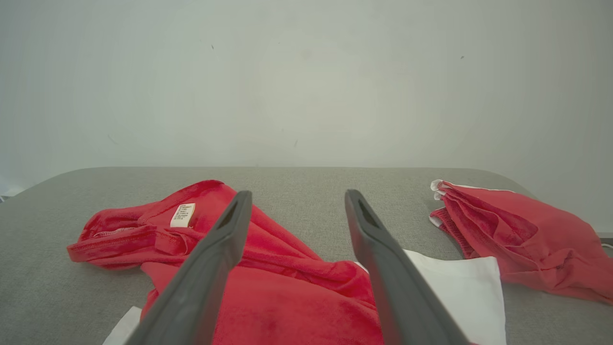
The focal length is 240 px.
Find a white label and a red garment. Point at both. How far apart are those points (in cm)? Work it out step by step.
White label: pixel (182, 217), depth ≈ 27.6 cm
Red garment: pixel (299, 301), depth ≈ 16.8 cm
Gap in the image plane ≈ 14.5 cm
Depth gap = 27.6 - 16.8 = 10.8 cm
Distance = sqrt(gap in the image plane^2 + depth gap^2) = sqrt(14.5^2 + 10.8^2) = 18.1 cm
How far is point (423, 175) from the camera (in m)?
0.432
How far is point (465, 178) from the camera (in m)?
0.422
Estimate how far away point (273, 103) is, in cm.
57.4
